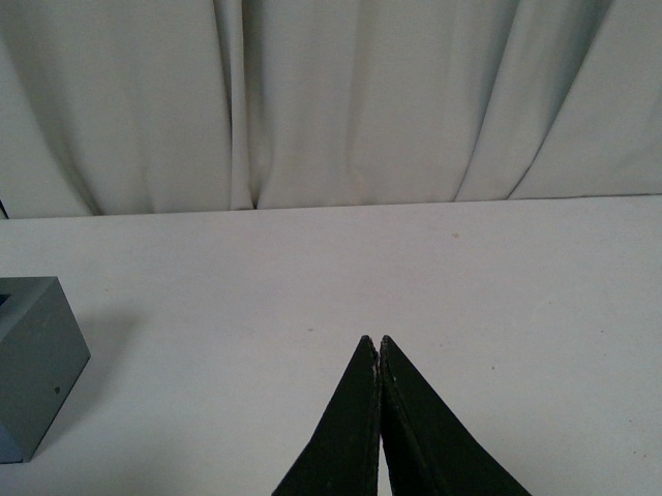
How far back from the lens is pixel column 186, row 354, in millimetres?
349mm
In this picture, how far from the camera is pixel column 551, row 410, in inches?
12.0in
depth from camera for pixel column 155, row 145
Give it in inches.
20.1in
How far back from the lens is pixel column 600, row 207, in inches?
23.9in
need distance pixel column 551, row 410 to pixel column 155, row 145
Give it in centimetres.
50.2cm
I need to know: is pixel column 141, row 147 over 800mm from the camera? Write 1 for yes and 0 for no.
0
